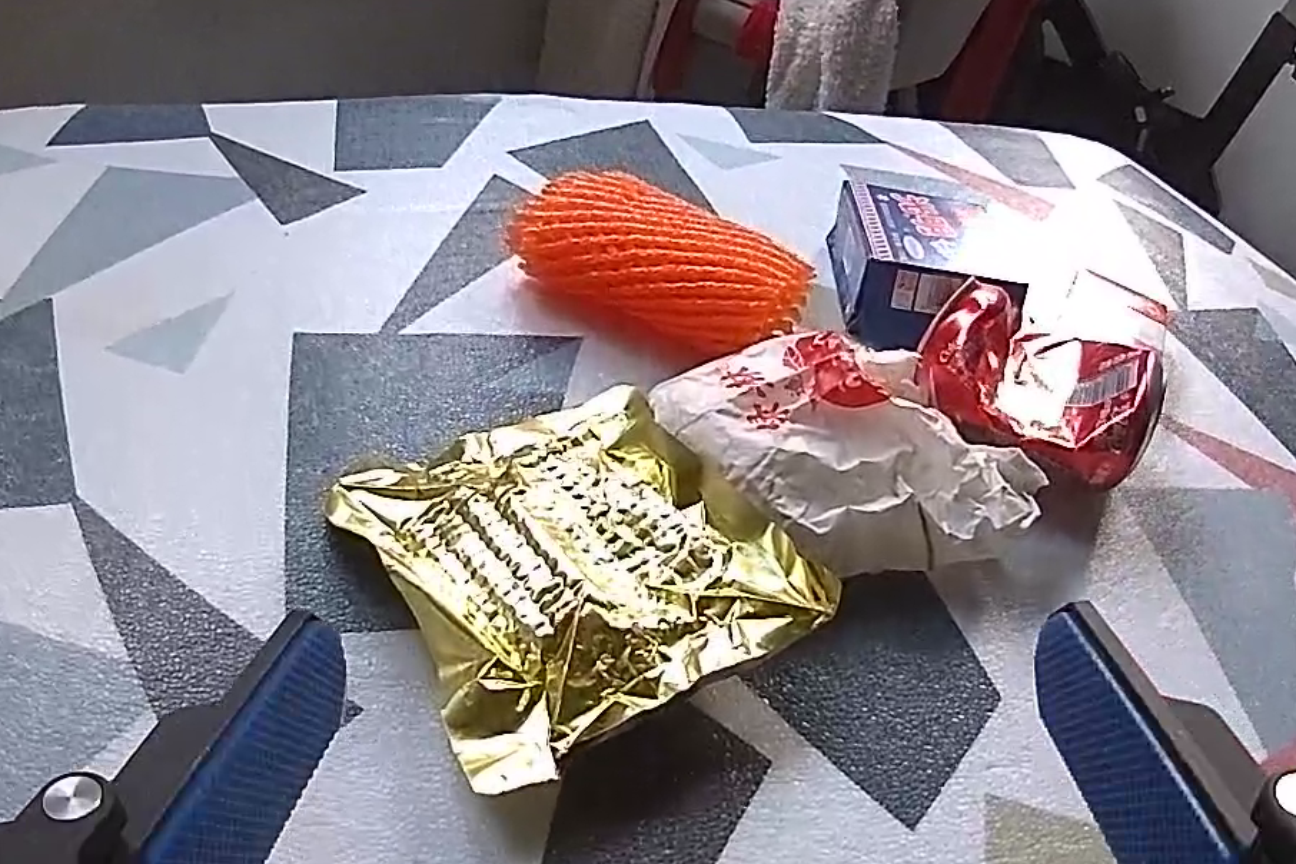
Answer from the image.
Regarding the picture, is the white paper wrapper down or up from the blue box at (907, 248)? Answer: down
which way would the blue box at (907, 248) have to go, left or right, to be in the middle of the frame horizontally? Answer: left
